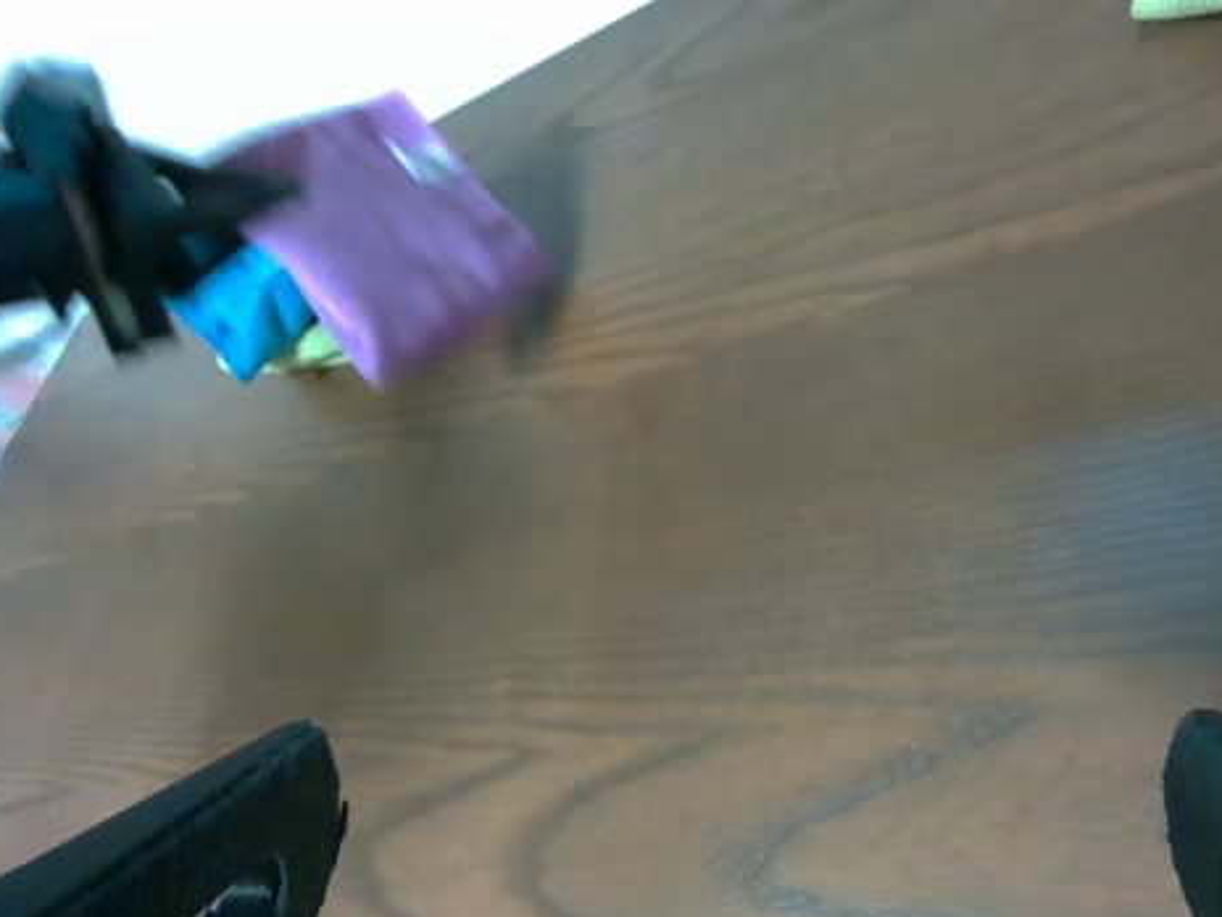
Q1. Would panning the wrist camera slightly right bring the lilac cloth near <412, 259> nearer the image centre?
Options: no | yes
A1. no

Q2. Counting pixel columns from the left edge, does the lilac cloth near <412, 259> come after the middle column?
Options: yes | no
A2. no

